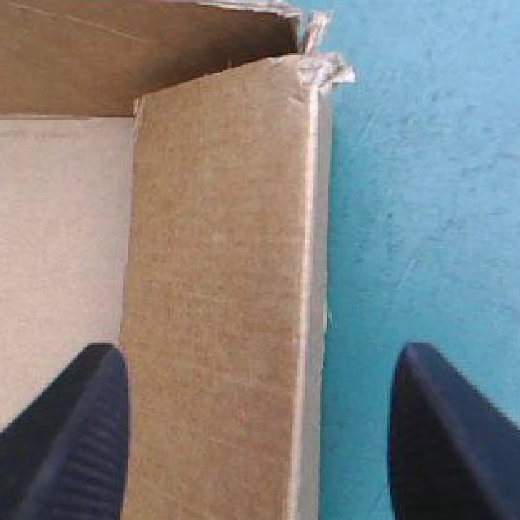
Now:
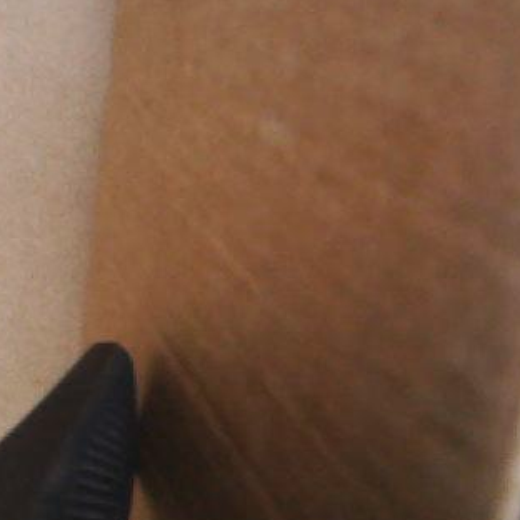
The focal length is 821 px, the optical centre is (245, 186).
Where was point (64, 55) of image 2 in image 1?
[70, 271]
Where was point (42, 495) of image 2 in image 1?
on the gripper
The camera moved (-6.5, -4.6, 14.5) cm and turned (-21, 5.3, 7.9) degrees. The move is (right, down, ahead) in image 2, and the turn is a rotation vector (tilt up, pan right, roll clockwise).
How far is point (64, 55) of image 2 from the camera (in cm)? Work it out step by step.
Match in image 1: (70, 271)
Lens distortion: small
Without the rotation = (70, 271) rotated by (21, -5.3, -7.9) degrees = (-25, -6)
Disparity in x = -25 - 64 = -89 px
Pixels from centre = -25 - 245 = -270 px
Depth = (focal length · move right - pixels from centre · move ahead) / disparity = (821 · (-6.5) - (-270) · 14.5) / (-89) = (-5336.5 - (-3915)) / (-89) = -1421.5 / (-89) = 16.0 cm
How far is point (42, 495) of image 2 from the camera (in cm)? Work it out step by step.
Match in image 1: it moves with the camera, so can't triangulate
Depth by eye ≈ 7.9 cm
